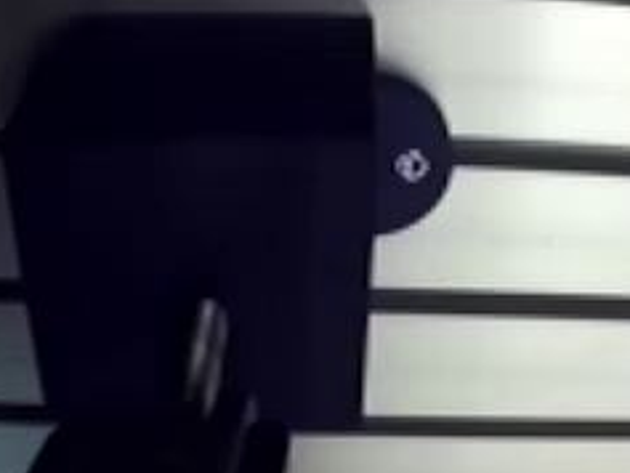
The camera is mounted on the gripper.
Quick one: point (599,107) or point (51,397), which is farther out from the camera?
Point (599,107), it's more distant.

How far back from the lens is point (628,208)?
Its depth is about 27.9 cm.

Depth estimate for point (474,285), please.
Maybe 29.5 cm.

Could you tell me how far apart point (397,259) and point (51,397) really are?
roughly 11.0 cm

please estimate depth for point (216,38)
Maybe 23.7 cm.

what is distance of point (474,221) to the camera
28.4 cm or so.

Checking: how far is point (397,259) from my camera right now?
I'd say 29.0 cm.

